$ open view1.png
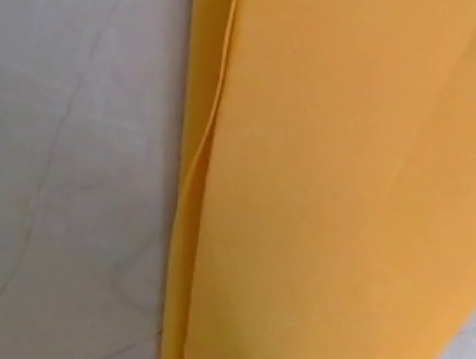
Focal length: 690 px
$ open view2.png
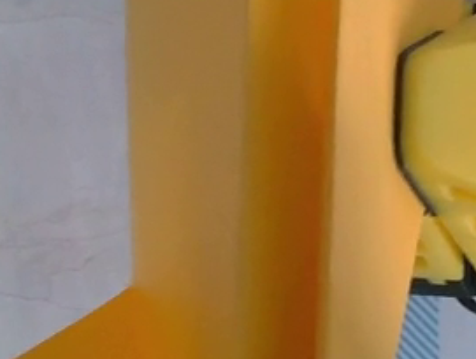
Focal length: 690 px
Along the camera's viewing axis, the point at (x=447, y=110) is 9.4cm out.
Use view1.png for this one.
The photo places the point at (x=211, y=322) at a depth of 8.7cm.
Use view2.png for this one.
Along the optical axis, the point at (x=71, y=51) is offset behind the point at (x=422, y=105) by 27.0cm.
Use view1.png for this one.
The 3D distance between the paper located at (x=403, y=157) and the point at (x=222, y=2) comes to 3.7cm.
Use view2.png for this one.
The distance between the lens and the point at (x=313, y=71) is 8.7cm.
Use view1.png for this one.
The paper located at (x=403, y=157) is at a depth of 10.1cm.
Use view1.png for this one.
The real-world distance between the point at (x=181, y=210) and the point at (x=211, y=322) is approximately 1.5cm.
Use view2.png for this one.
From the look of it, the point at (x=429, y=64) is 9.3cm from the camera.
